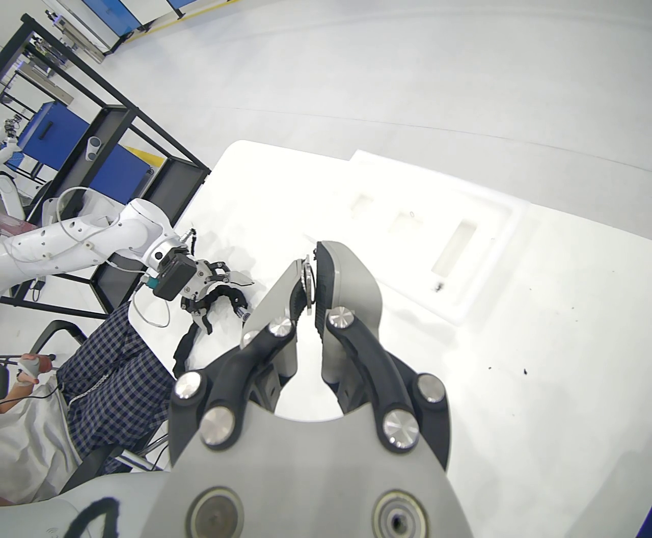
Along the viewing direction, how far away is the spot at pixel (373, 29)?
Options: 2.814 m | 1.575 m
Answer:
1.575 m
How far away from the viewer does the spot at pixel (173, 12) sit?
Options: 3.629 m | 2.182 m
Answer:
3.629 m
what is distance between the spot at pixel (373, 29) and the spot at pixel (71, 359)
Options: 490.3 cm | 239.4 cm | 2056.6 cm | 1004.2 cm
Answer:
239.4 cm
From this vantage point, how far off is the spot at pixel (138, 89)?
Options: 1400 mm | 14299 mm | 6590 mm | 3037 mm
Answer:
3037 mm
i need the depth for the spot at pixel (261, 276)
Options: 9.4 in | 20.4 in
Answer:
20.4 in
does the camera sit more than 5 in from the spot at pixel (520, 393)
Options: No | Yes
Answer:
Yes
